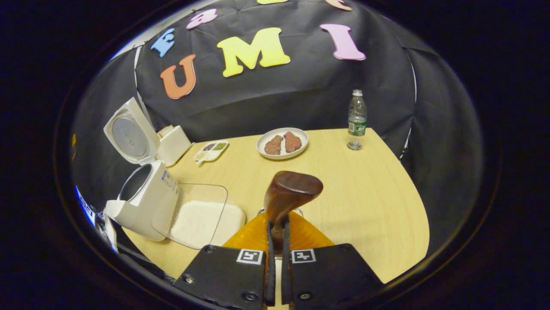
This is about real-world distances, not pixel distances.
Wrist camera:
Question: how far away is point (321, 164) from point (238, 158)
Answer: Looks like 314mm.

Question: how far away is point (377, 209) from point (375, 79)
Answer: It comes to 696mm.

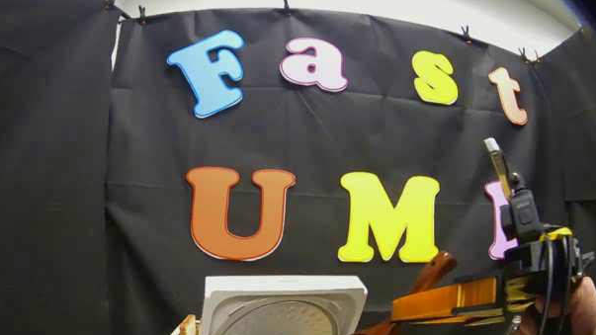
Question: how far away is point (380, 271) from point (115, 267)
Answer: Looks like 848mm.

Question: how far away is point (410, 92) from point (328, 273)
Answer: It comes to 751mm.

